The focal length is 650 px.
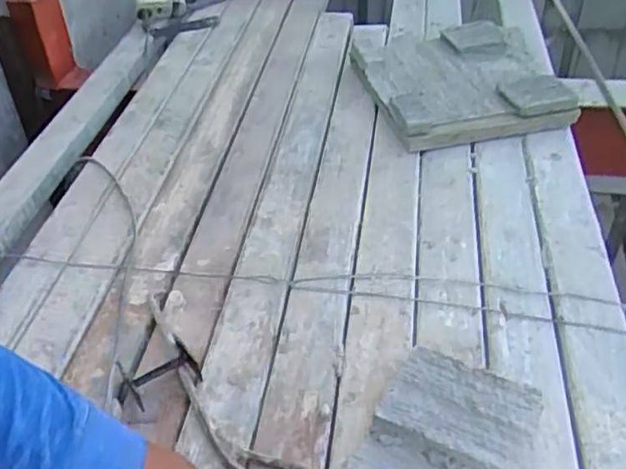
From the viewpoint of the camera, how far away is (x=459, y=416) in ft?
2.066

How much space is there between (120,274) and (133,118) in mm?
493

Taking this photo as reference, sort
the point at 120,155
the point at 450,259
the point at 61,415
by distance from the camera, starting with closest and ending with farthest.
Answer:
the point at 61,415, the point at 450,259, the point at 120,155

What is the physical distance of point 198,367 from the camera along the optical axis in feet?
2.458

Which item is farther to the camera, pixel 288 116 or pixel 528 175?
pixel 288 116

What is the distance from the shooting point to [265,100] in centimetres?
126.5

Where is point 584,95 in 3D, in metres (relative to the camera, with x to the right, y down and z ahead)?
(0.521, -0.268, 1.299)

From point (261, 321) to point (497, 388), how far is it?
29.5 centimetres

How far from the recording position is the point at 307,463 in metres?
0.652

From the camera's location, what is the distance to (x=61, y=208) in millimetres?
1039

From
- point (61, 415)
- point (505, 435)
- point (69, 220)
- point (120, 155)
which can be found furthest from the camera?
point (120, 155)

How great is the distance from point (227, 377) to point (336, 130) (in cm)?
55.5

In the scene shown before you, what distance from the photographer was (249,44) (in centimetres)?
151.1

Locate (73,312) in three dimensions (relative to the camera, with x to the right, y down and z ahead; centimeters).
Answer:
(-32.0, 10.4, 84.7)

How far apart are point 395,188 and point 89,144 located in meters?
0.598

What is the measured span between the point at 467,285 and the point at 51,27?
1.108 meters

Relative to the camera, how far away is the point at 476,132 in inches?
43.38

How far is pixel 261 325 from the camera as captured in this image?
2.645 feet

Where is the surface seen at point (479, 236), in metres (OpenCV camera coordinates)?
(0.226, 0.004, 0.908)

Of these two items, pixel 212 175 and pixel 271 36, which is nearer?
pixel 212 175

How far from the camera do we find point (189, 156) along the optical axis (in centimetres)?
112.1

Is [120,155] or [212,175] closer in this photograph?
[212,175]

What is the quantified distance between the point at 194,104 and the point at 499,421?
86.6 cm
